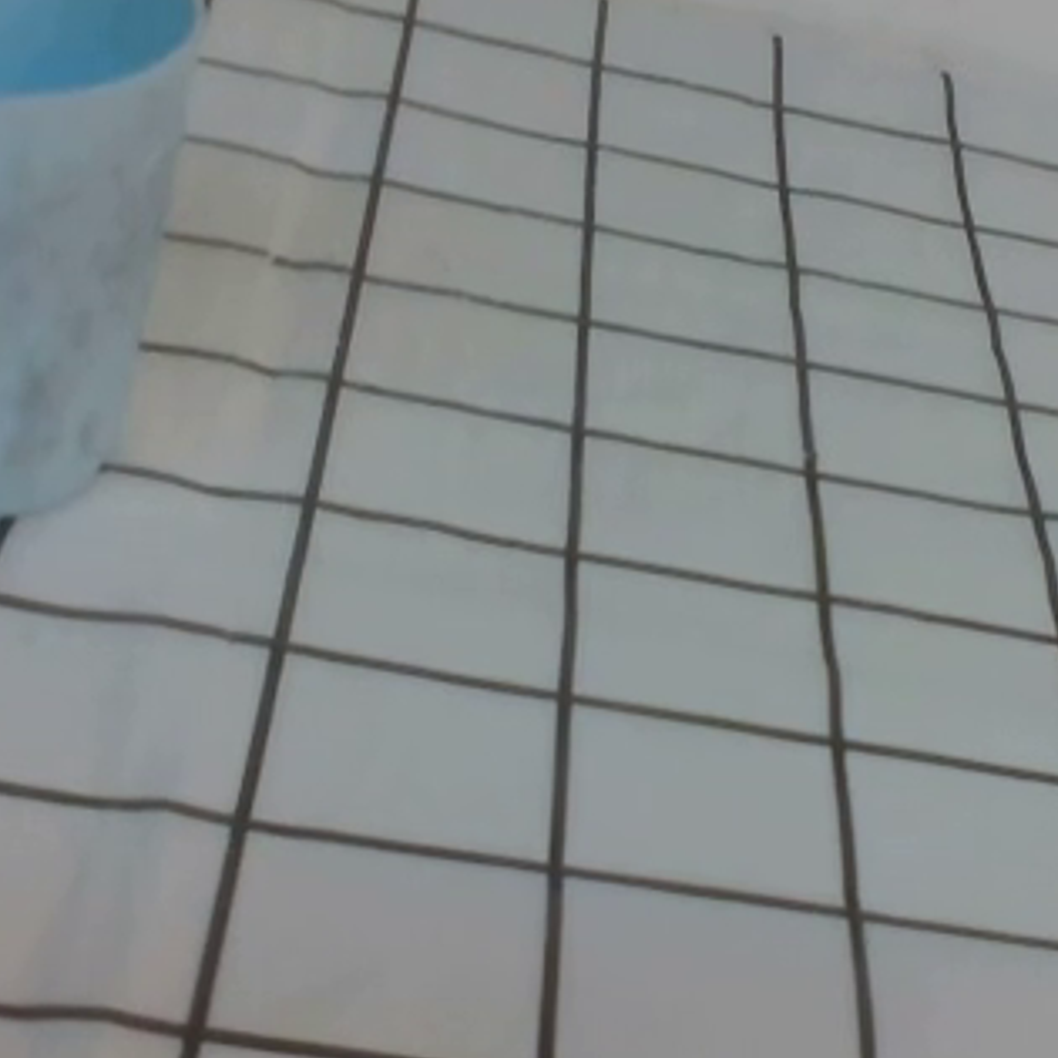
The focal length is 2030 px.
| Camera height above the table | 23.6 cm |
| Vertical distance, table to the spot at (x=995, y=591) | 0.0 cm |
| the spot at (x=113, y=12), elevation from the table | 7.2 cm |
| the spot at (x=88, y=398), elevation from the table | 2.6 cm |
